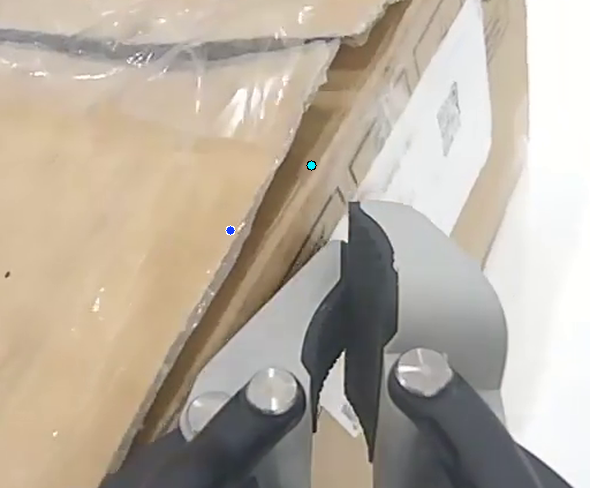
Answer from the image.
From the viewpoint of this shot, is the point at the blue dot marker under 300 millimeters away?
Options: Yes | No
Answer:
Yes
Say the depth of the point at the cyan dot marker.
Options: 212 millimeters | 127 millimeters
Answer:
127 millimeters
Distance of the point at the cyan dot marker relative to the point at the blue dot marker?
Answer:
24 millimeters
